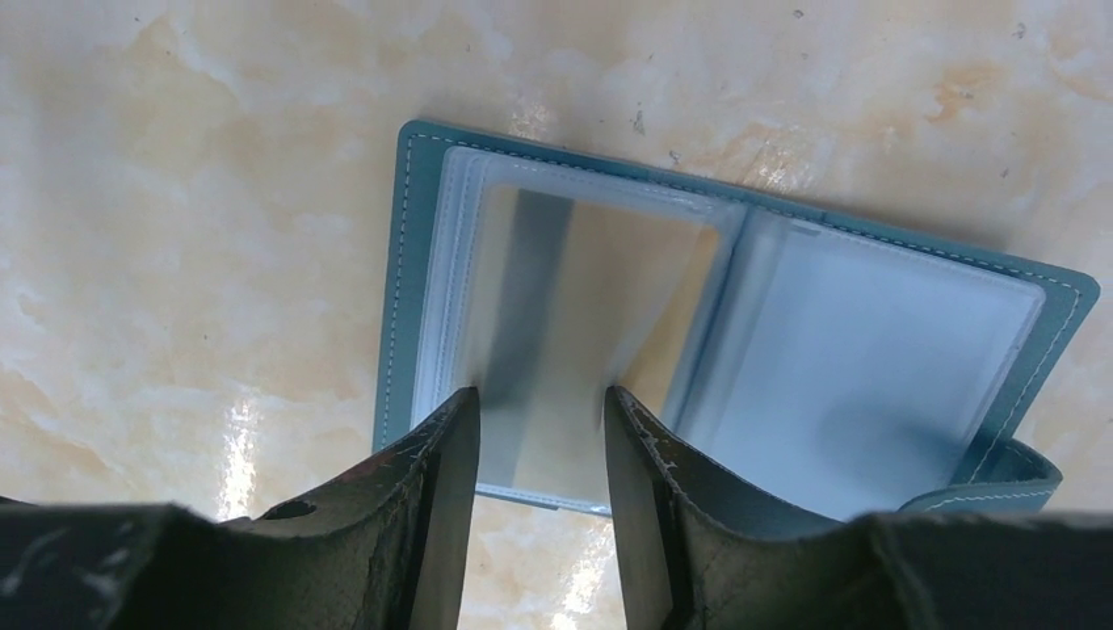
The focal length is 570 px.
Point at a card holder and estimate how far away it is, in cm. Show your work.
Position in the image: (836, 344)
Edges: (387, 293), (1017, 424)
Size in the image = √((1017 - 387)² + (424 - 293)²) = 643 px
Real size ≈ 15.3 cm
Distance = focal length × real size / size in the image = 570 × 15.3 / 643 = 13.6 cm
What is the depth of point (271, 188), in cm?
14.2
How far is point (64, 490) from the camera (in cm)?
18.3
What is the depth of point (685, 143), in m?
0.13
